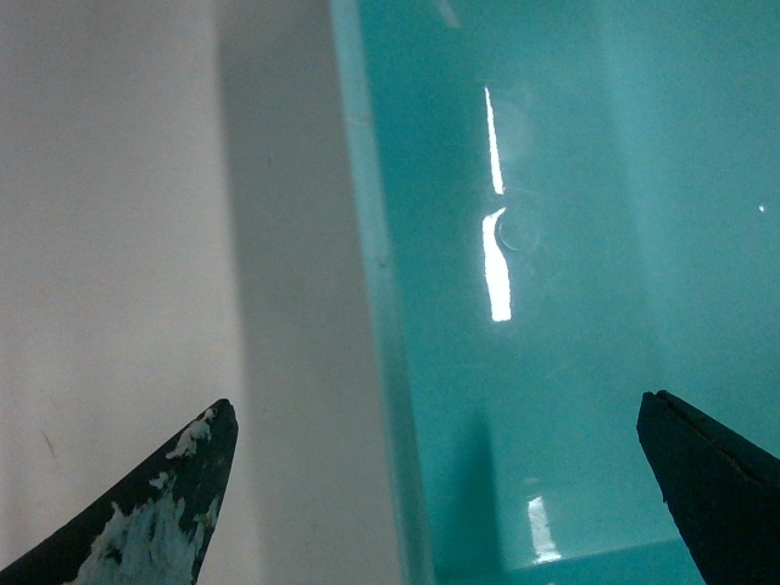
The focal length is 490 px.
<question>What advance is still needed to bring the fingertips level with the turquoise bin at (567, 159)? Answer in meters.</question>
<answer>0.103</answer>
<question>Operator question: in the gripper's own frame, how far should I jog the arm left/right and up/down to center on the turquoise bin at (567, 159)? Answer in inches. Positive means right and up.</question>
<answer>[2.1, 1.0]</answer>
